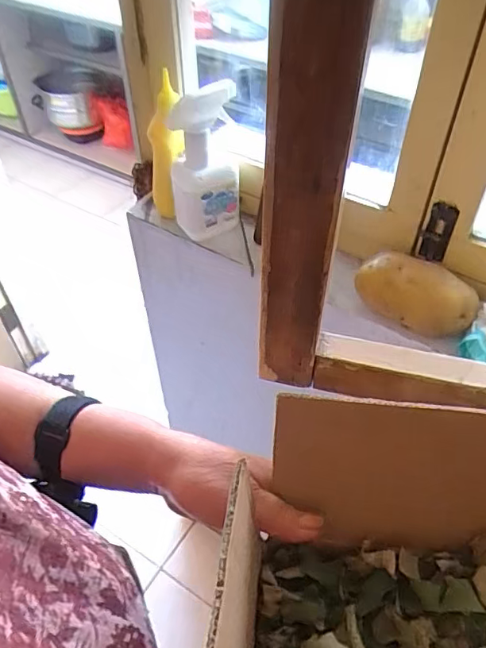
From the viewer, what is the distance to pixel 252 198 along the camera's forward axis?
0.67 metres

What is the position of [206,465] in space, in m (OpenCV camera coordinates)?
(-0.023, 0.091, 0.334)

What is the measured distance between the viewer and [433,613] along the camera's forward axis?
0.31 m

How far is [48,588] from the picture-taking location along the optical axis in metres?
0.25

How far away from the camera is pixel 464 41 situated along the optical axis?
44.7cm

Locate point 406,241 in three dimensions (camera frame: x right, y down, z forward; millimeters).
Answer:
(185, -93, 588)

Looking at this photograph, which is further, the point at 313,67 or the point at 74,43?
the point at 74,43

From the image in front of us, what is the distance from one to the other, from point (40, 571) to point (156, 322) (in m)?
0.61

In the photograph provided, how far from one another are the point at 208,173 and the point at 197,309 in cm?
22.4

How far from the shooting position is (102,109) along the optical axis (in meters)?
2.40

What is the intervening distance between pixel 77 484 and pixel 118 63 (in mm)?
2183

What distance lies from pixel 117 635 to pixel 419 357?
25.4 cm

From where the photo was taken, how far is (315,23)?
18.7 cm

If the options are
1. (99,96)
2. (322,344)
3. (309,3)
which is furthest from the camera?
(99,96)

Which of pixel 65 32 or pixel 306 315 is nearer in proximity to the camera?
pixel 306 315

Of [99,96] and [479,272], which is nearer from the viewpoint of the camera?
[479,272]

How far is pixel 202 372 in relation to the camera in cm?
83.6

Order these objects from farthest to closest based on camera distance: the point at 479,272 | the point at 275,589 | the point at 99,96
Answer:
the point at 99,96 → the point at 479,272 → the point at 275,589

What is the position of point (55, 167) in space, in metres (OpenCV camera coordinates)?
(-0.955, -0.801, 2.648)

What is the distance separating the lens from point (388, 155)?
55.8 centimetres

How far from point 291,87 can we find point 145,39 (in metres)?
0.44

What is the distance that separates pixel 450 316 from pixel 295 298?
0.27 meters

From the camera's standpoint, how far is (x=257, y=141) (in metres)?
0.63
